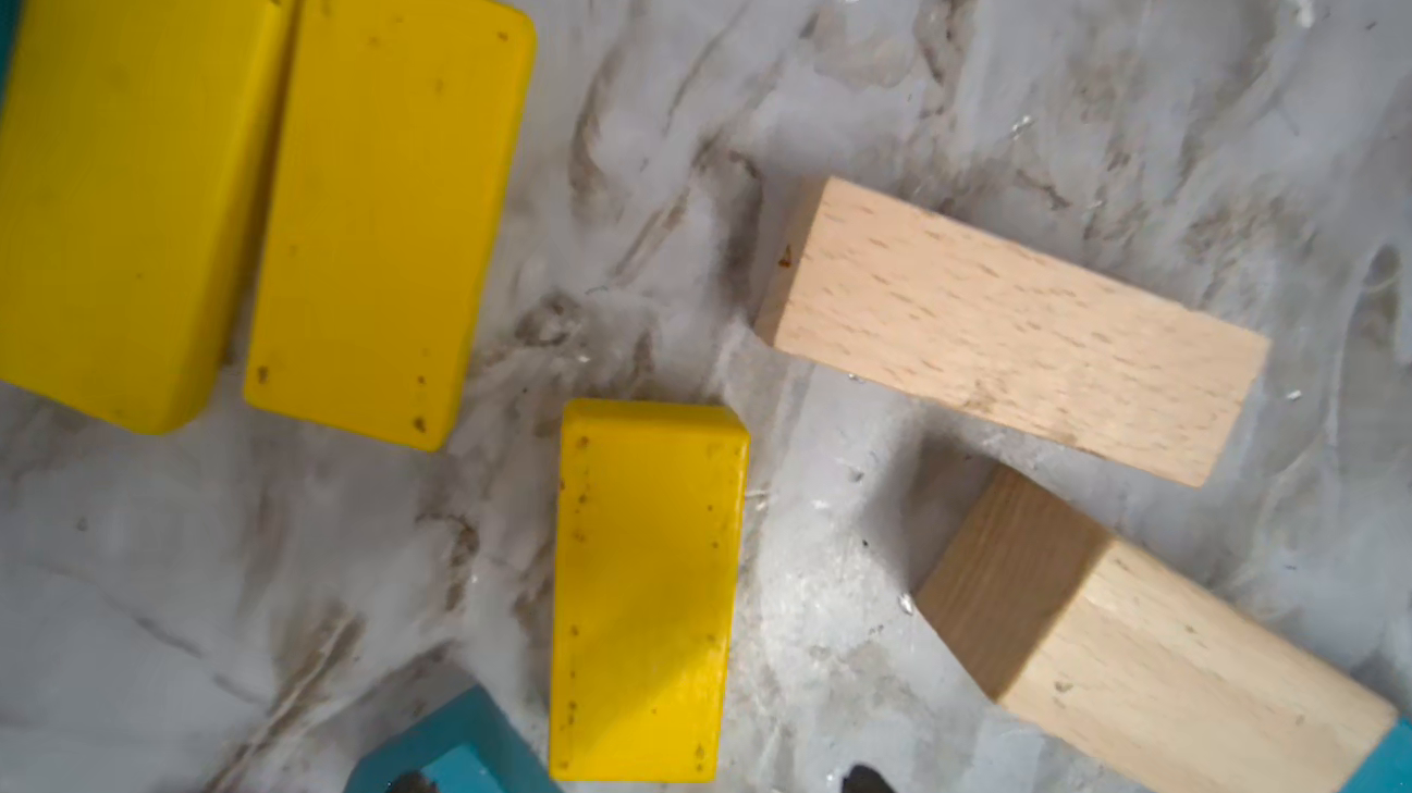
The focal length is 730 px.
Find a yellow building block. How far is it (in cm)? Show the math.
Pixel: (649, 458)
Endpoints: (638, 780), (657, 404)
Size in the image = √((657 − 638)² + (780 − 404)²) = 376 px
True size ≈ 6.0 cm
Distance from the camera = focal length × true size / size in the image = 730 × 6.0 / 376 = 11.6 cm
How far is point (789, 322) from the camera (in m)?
0.11
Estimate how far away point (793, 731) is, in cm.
14.0
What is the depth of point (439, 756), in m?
0.12
